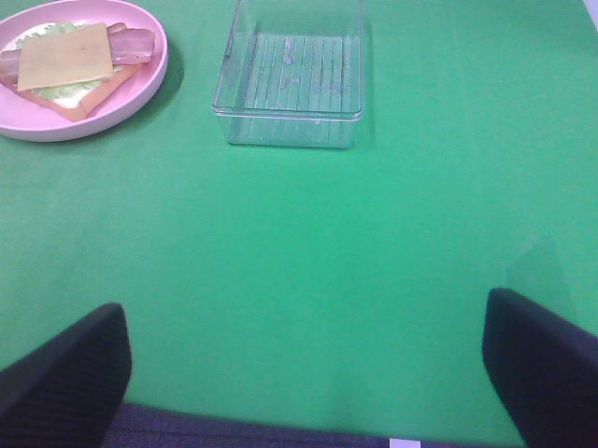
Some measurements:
closer one? point (x=390, y=150) / point (x=19, y=310)
Point (x=19, y=310)
i need the depth for point (x=9, y=301)
(Unit: millimetres)
354 millimetres
Does point (x=317, y=308) fall at a range of less than 510 millimetres from the camera?
Yes
Can you estimate how far point (x=317, y=308) is from point (x=41, y=277)? (Unit: millimetres)
214 millimetres
Please tell me the depth of point (x=131, y=274) as seen from the camera. (Unit: millimetres)
365 millimetres
Does the gap between the lens and point (x=473, y=377) exceed 200 millimetres?
Yes
